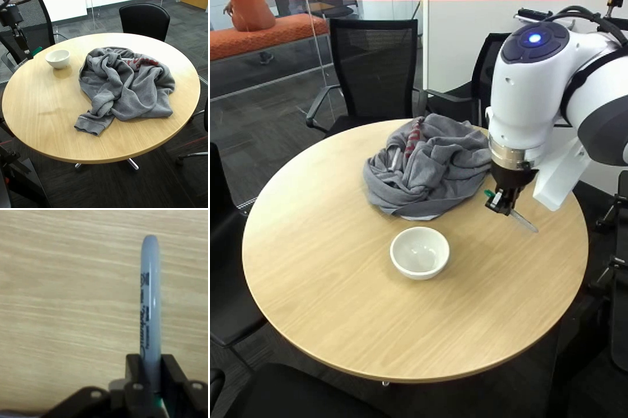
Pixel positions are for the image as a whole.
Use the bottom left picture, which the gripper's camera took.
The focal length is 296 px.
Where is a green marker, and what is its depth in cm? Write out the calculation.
Position in the image: (150, 296)
Endpoints: (140, 314), (160, 314)
Size in the image = 160 - 140 = 20 px
Actual size ≈ 1.1 cm
Distance = focal length · actual size / size in the image = 296 · 1.1 / 20 = 16.3 cm
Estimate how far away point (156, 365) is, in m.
0.16
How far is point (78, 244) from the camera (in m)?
0.30
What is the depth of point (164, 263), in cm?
28.8
